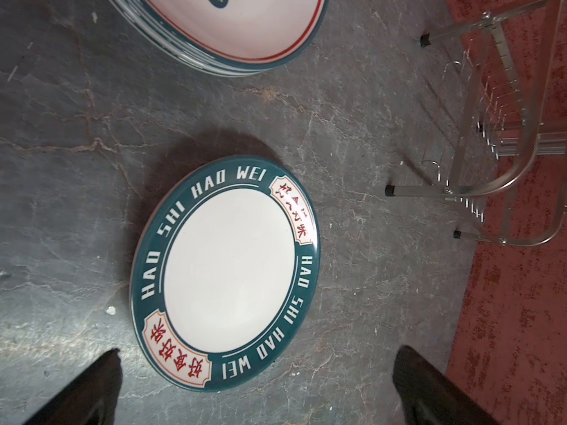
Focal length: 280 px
tcp to the plate at (224, 275) along the approach axis, how far
0.130 metres.

The gripper needs to line up with the plate at (224, 275); what side-to-side move does that take?
Left by 0.030 metres.

